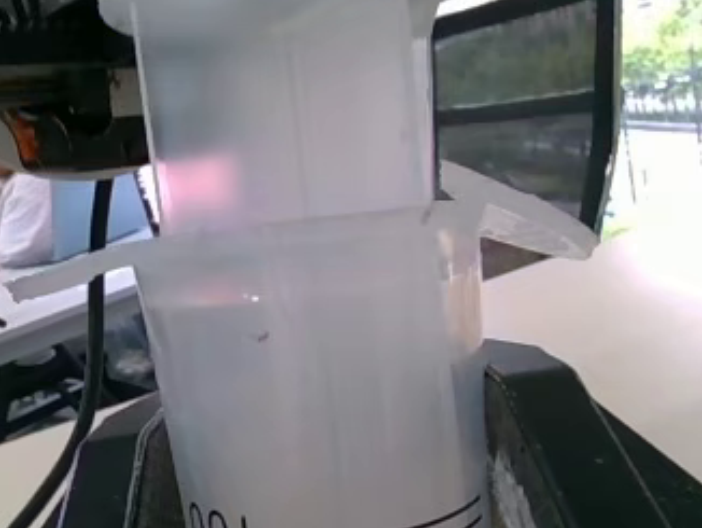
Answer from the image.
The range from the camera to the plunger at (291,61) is 7.5 cm.
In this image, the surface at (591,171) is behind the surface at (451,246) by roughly 80.1 cm.
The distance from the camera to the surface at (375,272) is 7.4 cm.
